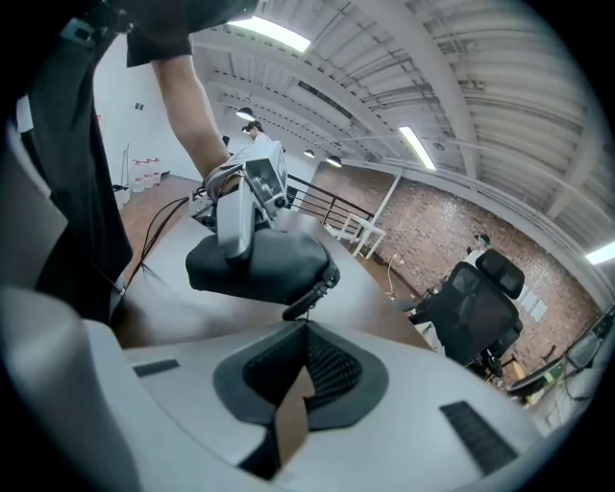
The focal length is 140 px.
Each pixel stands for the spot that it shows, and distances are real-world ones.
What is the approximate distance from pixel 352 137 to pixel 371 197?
1918mm

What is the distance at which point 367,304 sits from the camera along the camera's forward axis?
455 millimetres

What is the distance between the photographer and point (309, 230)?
882 millimetres

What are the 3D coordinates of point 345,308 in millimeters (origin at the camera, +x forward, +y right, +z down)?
(391, 113, 188)

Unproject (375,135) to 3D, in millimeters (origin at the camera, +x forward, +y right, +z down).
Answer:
(2653, 1560, -2459)

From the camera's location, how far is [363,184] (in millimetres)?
4587

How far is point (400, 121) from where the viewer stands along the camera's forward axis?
2.029 meters

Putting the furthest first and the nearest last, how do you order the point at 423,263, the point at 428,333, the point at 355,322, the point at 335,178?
the point at 335,178 > the point at 423,263 > the point at 428,333 > the point at 355,322

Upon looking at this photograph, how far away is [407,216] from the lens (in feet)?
10.515

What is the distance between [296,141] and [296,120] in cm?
103.8

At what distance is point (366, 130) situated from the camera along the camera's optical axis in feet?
9.803

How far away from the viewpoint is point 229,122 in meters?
4.075

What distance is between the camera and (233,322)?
22.7 centimetres

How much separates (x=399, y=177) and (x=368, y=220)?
5.043ft

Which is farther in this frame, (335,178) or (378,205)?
(335,178)

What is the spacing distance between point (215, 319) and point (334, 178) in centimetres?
662.8

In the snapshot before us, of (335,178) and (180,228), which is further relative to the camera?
(335,178)
